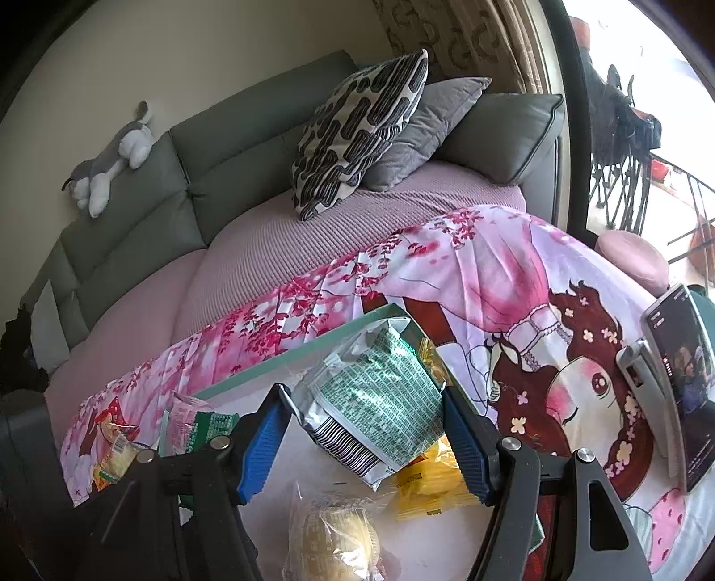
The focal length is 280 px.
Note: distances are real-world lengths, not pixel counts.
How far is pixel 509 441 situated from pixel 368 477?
59 millimetres

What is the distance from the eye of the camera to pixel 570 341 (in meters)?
0.184

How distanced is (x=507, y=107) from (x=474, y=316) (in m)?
0.502

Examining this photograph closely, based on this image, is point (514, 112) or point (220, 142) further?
point (220, 142)

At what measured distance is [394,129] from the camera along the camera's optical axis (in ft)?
1.392

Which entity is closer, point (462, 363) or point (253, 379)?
point (462, 363)

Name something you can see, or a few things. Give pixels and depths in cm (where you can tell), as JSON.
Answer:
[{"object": "wrapped bun", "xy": [339, 536], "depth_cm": 10.9}, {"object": "silver-green foil bag", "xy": [380, 407], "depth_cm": 9.7}, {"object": "stand", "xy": [651, 396]}]

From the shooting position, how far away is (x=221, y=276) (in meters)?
0.479

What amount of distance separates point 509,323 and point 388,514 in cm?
18.5

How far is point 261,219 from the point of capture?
620 mm

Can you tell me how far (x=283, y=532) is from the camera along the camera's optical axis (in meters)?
0.150

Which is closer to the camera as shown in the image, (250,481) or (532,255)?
(250,481)

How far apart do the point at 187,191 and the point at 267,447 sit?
1.040 meters

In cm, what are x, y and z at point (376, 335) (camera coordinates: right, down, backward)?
(0.5, 0.8, -10.2)

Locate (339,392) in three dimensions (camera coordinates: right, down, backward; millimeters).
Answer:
(-8, 27, -95)

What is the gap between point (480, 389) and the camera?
0.192 metres

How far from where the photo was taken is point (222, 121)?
704 mm

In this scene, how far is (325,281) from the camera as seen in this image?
354 millimetres
